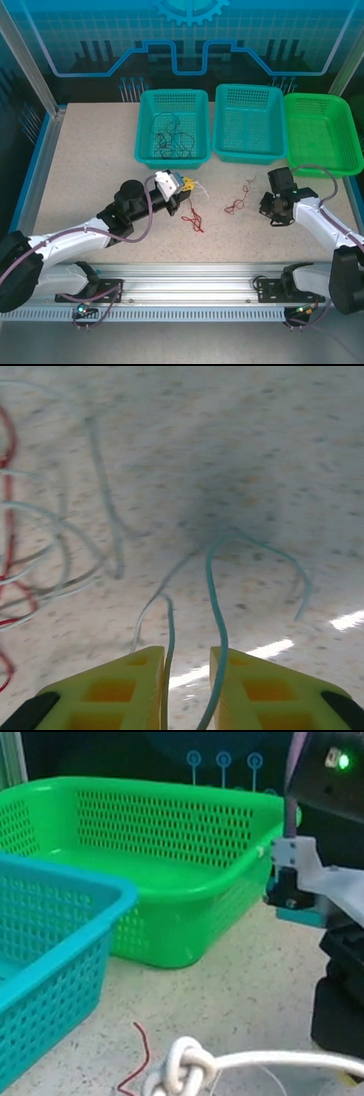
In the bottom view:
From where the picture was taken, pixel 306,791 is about 0.265 meters away.
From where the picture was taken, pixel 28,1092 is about 0.413 meters away.
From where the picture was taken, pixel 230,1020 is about 0.484 meters away.
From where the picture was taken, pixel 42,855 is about 0.791 meters away.
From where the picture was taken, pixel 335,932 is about 0.312 meters away.
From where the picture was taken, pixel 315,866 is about 0.347 meters away.
